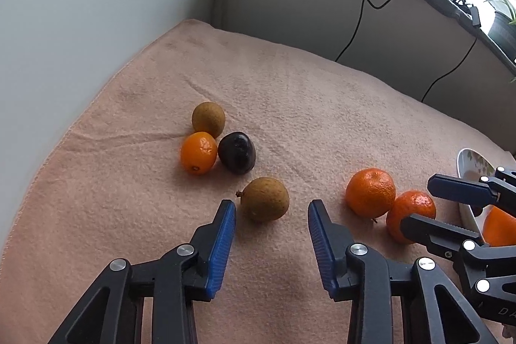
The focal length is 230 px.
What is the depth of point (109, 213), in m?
0.11
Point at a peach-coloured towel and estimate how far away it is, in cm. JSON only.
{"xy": [112, 194], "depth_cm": 11.4}
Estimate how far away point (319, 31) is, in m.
0.39
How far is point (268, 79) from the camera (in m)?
0.23
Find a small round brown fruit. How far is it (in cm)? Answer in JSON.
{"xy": [265, 199], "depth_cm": 12.0}
